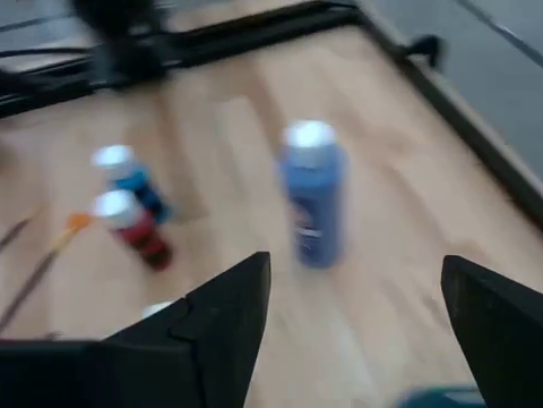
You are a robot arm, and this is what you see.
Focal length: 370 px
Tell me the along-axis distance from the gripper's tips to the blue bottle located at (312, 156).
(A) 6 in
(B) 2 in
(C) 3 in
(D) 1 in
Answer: A
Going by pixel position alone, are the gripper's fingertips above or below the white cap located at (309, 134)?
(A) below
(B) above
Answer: A
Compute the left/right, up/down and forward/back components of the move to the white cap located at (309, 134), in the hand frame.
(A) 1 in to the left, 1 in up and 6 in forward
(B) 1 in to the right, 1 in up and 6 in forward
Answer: A
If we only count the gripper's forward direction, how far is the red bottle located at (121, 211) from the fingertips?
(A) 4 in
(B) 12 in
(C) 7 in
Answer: C
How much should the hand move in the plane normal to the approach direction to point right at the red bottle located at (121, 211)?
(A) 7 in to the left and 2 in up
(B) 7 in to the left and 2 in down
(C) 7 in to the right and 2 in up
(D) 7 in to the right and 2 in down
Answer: B
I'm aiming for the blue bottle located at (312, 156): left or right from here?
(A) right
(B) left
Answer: B
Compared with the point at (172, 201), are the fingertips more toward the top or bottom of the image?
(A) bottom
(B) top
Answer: A
